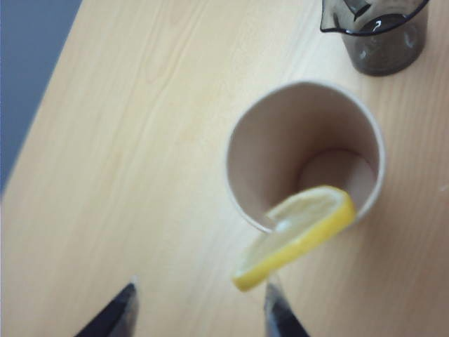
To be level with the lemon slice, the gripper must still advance 0.041 m.
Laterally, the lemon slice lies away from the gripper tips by 0.043 m to the right.
